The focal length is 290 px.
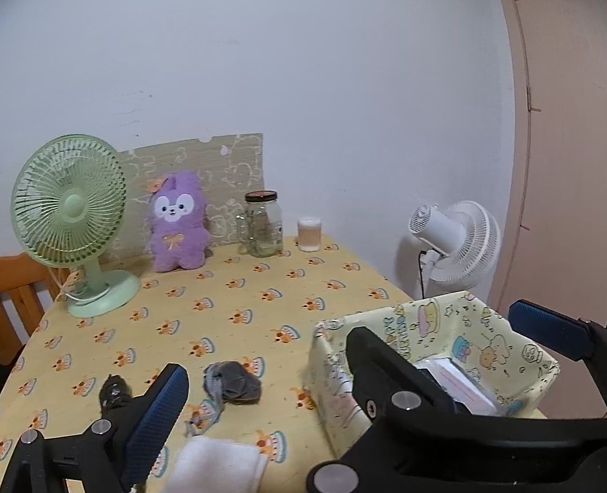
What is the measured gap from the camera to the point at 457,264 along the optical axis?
0.736 metres

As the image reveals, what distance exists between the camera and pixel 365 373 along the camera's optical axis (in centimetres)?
7.9

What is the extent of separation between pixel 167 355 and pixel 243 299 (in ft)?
0.552

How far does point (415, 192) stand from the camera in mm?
889

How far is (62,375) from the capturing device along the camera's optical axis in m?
0.271

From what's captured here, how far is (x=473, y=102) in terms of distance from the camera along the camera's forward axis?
85.5cm

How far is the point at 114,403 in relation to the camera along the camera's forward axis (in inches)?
8.54

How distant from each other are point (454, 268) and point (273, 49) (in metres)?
0.759

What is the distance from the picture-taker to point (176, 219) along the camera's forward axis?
0.571 metres

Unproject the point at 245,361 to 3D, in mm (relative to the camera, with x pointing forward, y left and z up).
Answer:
(334, 73, -142)

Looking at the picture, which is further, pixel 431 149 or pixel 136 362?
pixel 431 149

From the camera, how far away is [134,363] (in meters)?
0.317

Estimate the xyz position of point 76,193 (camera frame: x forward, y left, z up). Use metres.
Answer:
(0.329, 0.335, 0.093)

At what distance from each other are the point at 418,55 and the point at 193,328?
97.8 centimetres

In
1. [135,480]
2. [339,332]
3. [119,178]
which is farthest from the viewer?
[119,178]

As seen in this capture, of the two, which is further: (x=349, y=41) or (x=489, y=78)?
(x=489, y=78)

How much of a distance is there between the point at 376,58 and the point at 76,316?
976 millimetres

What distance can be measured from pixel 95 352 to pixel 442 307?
1.568 ft

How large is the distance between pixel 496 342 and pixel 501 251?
1.112 metres

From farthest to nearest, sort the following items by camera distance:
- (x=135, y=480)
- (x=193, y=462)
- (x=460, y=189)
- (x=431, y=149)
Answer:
(x=460, y=189), (x=431, y=149), (x=193, y=462), (x=135, y=480)

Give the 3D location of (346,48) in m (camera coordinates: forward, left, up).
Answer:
(0.661, -0.120, 0.559)

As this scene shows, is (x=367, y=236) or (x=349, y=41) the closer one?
(x=349, y=41)

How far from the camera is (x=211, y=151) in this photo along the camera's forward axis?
64.5 centimetres
